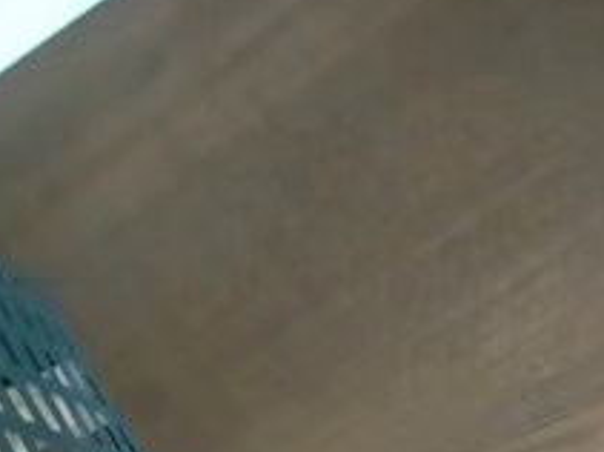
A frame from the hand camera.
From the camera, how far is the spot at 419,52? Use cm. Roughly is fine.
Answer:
58
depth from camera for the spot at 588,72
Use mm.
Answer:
538
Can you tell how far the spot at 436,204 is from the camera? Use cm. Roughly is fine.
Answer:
54
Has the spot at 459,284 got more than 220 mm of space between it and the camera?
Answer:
Yes
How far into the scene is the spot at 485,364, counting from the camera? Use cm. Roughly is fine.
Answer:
50
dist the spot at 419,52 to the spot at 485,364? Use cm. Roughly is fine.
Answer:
20
